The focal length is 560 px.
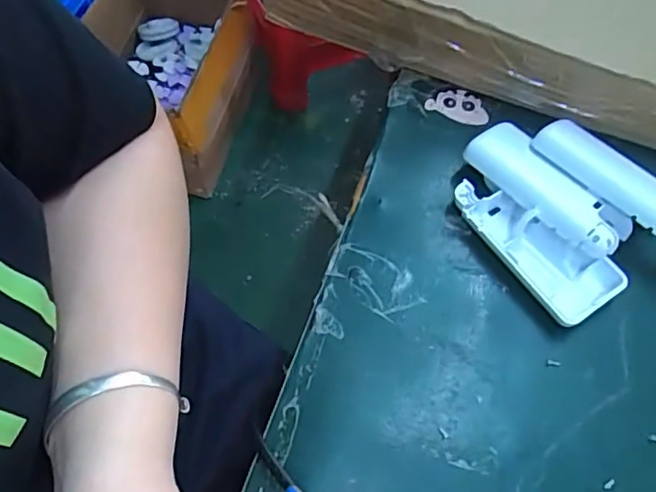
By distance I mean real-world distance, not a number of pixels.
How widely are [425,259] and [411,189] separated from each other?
0.147 ft

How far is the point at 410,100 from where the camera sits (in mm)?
362

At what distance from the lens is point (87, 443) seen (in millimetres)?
219

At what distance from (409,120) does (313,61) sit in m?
0.868

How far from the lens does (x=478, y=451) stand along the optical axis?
276mm

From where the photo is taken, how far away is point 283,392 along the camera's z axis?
286 millimetres

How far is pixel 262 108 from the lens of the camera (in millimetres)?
1188

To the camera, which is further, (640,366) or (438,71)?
(438,71)

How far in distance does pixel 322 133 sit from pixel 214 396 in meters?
0.956

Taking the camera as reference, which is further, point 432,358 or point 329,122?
point 329,122

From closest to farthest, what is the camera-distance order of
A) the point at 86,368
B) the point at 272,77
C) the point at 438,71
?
the point at 86,368, the point at 438,71, the point at 272,77

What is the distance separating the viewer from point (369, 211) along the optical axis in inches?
12.88

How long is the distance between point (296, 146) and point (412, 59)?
870 mm

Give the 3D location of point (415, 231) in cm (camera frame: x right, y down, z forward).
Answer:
(5.0, -0.9, 32.3)

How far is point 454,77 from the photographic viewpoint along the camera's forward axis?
358 millimetres

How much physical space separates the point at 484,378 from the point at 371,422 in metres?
0.061

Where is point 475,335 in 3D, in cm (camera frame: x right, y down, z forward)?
(7.7, 4.7, 29.9)

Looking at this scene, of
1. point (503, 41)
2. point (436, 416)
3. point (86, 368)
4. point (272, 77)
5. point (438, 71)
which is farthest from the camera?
point (272, 77)

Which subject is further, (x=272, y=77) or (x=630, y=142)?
(x=272, y=77)

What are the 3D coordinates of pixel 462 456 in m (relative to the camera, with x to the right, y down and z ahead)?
(0.064, 0.100, 0.275)

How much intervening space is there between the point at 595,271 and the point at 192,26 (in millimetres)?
1054

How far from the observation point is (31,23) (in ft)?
0.735

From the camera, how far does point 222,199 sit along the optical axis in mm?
1169
